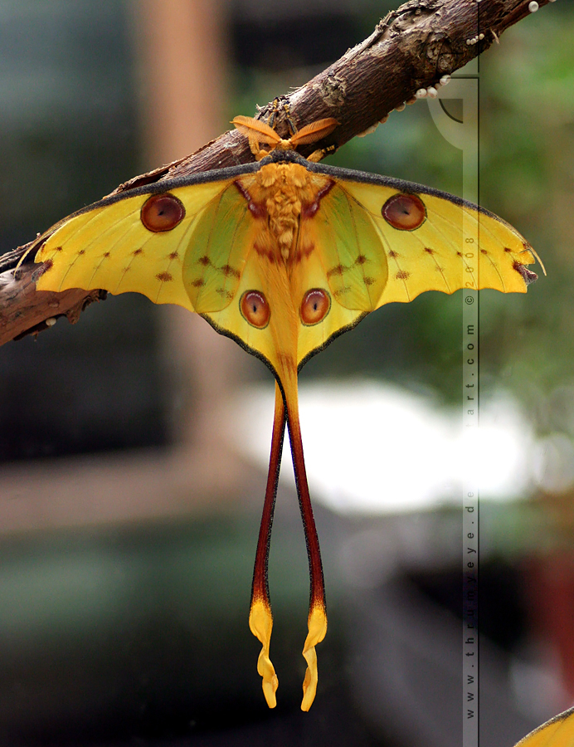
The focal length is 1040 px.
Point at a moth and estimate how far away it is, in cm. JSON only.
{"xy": [284, 283], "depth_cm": 36.2}
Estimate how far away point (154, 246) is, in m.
0.362
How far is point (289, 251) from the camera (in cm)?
35.8
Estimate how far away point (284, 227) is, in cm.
35.4
